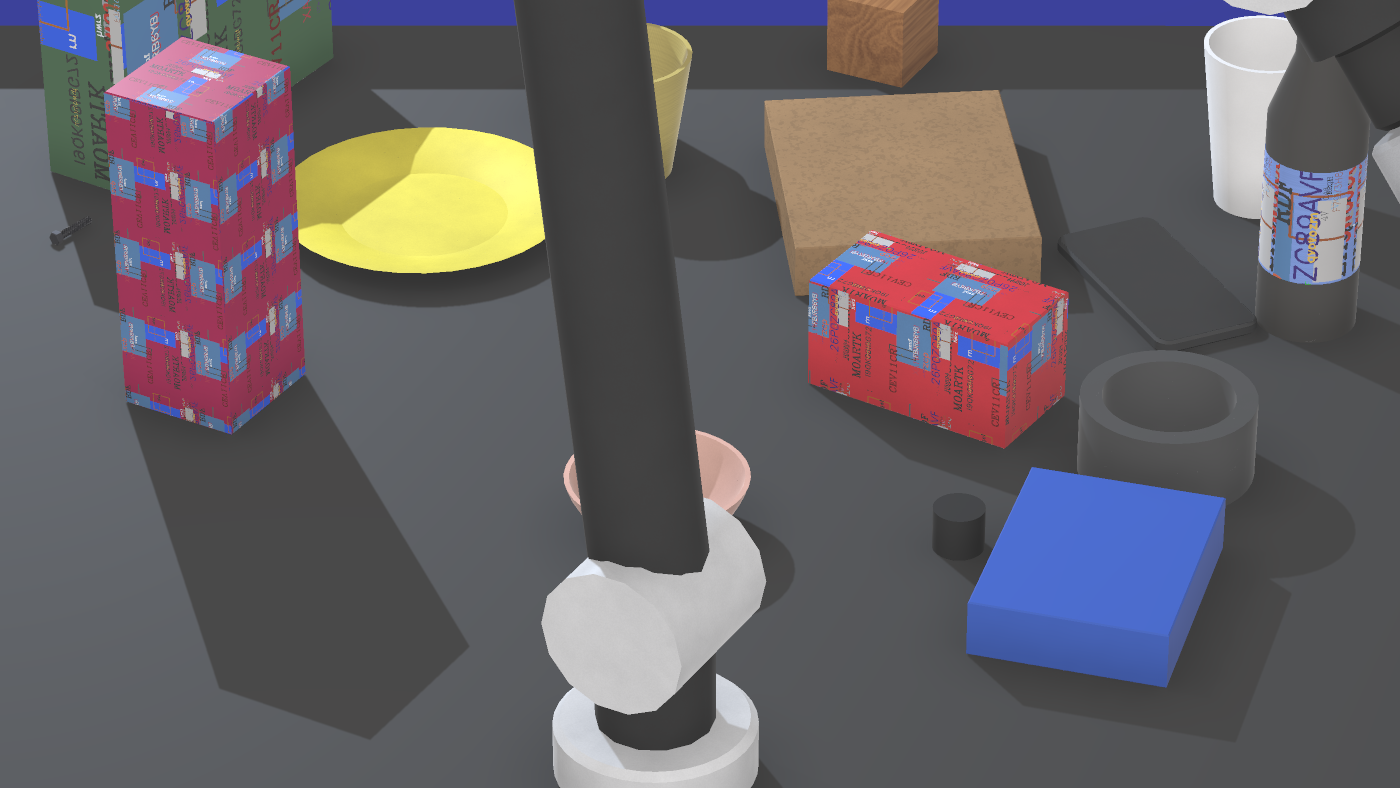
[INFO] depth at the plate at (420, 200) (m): 3.20
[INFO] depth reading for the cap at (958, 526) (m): 2.85
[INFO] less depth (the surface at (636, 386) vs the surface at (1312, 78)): surface at (636, 386)
